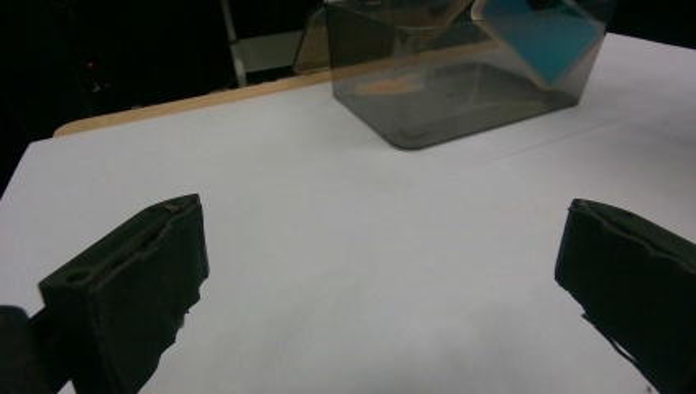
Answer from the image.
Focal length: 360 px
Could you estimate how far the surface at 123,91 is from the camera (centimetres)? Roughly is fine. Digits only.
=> 159
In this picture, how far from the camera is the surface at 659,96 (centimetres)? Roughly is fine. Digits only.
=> 37
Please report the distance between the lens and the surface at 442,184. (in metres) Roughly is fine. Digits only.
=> 0.26
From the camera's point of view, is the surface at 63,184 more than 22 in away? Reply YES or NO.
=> NO
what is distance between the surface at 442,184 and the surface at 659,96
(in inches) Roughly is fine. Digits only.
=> 12
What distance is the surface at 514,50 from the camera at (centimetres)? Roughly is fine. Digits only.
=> 28
